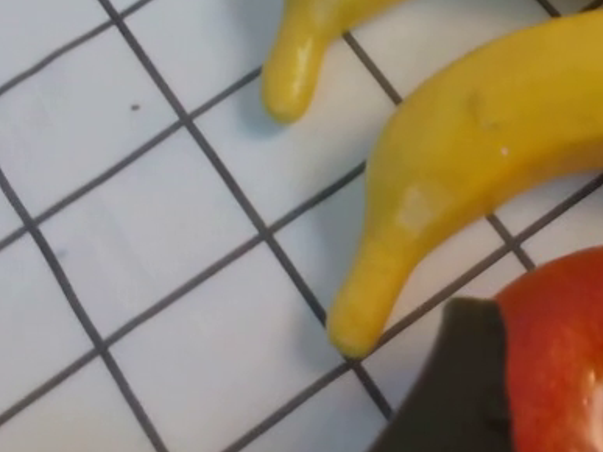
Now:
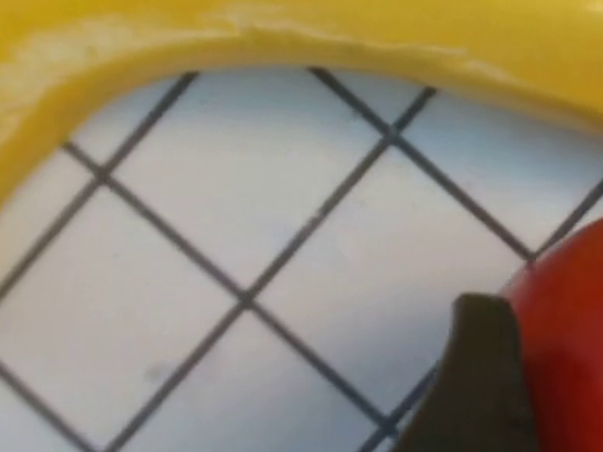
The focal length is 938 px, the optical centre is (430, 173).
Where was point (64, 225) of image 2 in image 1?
[477, 278]
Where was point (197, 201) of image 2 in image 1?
hidden
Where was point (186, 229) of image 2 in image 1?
hidden
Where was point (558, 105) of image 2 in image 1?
out of view
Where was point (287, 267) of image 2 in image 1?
out of view
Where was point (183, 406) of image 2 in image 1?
out of view
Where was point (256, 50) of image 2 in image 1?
out of view
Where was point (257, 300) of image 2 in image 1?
out of view
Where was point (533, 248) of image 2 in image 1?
out of view
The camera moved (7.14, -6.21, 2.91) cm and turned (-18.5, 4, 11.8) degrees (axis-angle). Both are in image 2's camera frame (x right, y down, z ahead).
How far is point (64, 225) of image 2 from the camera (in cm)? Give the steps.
In image 1: (477, 278)
Lens distortion: small
Corrected for the turn = (477, 278) rotated by (18.5, -4, -11.8) degrees = (401, -31)
Parallax in x = 401 − 64 = 337 px
Pixels from centre = 401 − 430 = -29 px
Depth = (focal length × move right − pixels from centre × move ahead) / parallax = (938 × 7.14 − (-29) × 2.91) / 337 = (6697.32 − (-84.39)) / 337 = 6781.71 / 337 = 20.1 cm
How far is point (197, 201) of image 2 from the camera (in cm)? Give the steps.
In image 1: hidden, so can't triangulate
Depth by eye ≈ 20.1 cm
